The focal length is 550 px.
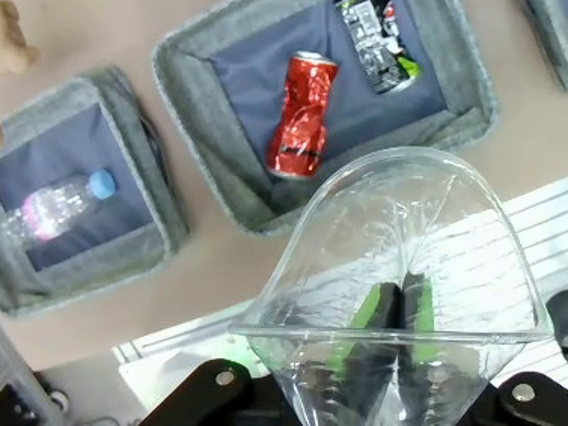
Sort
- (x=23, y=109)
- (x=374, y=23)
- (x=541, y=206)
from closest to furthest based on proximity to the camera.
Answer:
(x=374, y=23) → (x=23, y=109) → (x=541, y=206)

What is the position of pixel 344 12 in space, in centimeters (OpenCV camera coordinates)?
(5.4, -19.0, 49.2)

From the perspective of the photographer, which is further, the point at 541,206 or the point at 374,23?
the point at 541,206

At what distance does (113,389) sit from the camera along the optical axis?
6.198 feet

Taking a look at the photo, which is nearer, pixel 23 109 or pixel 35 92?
pixel 23 109

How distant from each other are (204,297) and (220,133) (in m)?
0.216

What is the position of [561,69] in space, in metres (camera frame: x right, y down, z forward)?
(0.285, -0.147, 0.500)

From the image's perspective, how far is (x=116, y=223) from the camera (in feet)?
2.141

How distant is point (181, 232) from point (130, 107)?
5.79 inches

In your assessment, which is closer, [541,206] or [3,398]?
[541,206]

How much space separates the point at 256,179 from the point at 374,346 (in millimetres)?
494

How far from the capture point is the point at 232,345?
854 millimetres

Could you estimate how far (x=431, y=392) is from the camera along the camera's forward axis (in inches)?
3.92

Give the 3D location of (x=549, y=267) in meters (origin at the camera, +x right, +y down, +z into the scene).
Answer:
(0.400, 0.088, 0.762)

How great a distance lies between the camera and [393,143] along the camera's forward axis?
1.864 ft

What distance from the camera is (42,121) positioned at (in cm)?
61.3

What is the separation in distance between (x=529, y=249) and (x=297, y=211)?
1.343ft

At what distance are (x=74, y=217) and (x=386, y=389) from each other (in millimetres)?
584

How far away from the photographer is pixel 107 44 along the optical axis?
22.91 inches

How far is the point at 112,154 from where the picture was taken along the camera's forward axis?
62.1 centimetres

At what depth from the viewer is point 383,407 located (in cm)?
9.8

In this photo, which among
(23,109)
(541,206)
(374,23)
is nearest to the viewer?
(374,23)

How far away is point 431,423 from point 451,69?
0.496 metres
